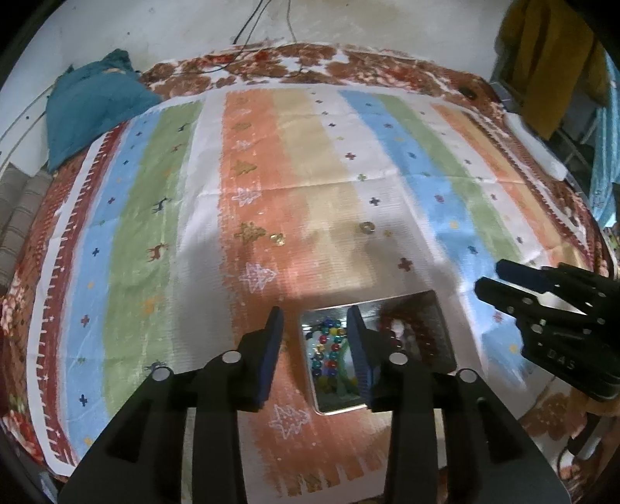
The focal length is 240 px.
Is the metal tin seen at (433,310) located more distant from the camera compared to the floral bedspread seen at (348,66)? no
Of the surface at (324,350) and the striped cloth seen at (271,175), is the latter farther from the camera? yes
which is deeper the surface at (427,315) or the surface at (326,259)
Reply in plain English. The surface at (326,259), it's more distant.
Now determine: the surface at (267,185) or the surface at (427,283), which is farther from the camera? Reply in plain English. Farther: the surface at (267,185)
